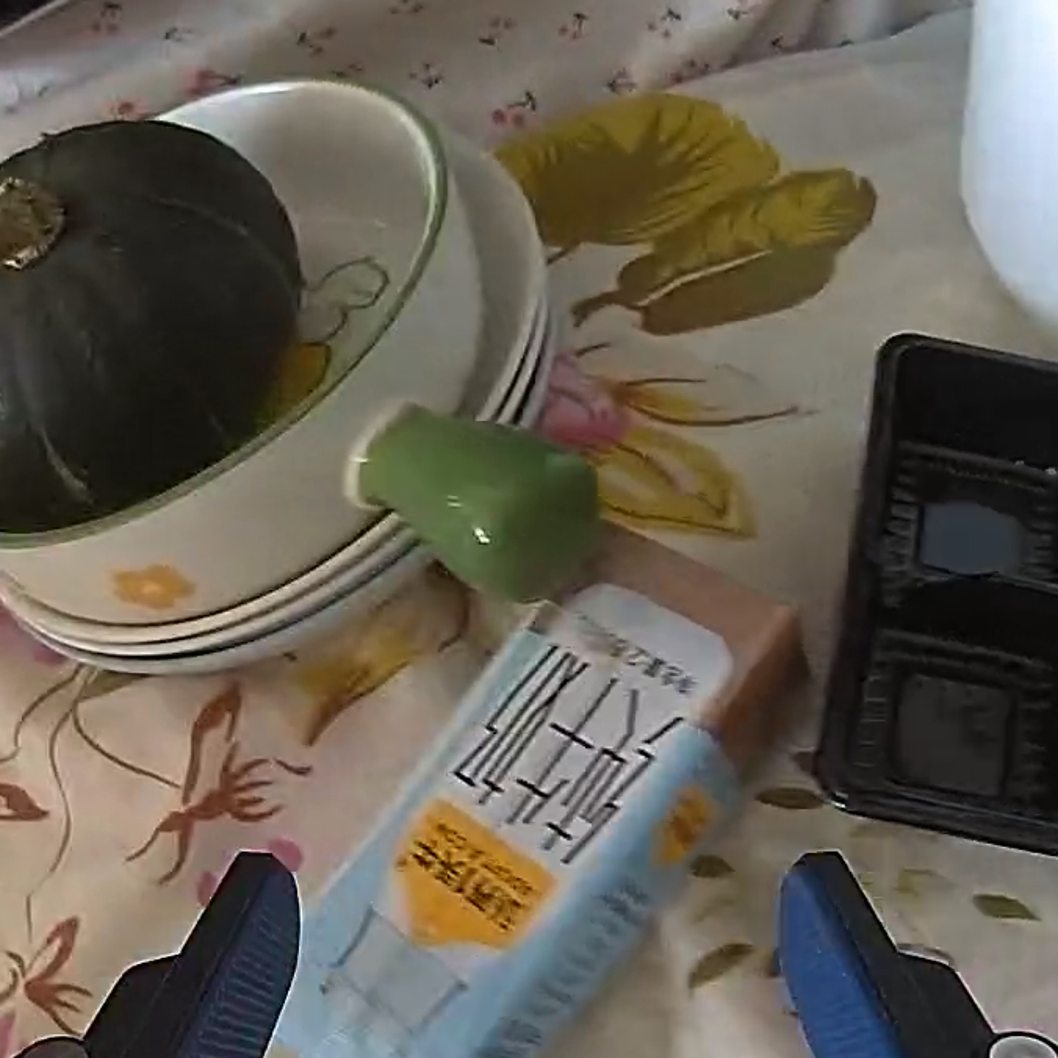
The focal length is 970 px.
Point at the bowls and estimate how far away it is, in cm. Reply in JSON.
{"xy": [293, 511], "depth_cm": 19.4}
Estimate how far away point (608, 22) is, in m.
0.331
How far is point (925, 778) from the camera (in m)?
0.172
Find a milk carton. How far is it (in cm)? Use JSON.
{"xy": [536, 847], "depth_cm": 16.6}
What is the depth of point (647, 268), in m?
0.287
